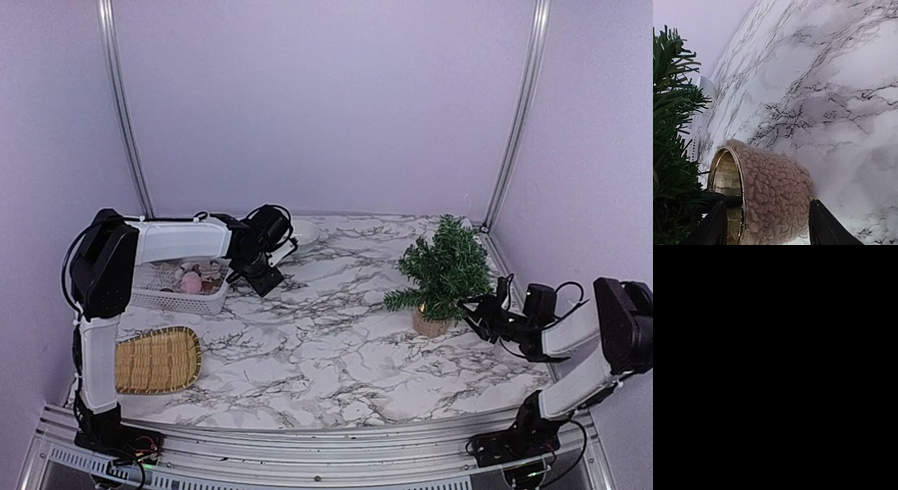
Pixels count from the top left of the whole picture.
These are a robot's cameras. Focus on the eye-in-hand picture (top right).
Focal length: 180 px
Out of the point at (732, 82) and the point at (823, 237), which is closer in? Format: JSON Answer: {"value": "point at (823, 237)"}
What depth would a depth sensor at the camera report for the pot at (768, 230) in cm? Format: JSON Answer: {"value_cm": 10.4}
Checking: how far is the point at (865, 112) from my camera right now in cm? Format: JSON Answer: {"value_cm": 11.6}
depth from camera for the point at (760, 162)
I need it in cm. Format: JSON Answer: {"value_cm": 12.0}
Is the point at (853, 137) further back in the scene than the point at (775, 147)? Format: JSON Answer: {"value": false}
